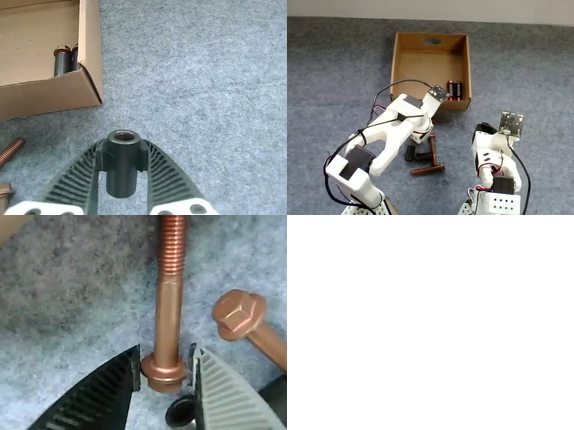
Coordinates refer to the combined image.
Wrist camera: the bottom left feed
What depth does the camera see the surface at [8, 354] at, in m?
about 0.128m
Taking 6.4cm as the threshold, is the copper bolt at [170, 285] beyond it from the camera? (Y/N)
Y
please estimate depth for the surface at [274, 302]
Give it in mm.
about 109mm
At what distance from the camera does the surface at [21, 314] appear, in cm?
about 11.9cm
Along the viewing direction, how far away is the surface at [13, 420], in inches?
about 5.7in
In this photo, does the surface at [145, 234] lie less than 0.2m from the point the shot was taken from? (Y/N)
Y
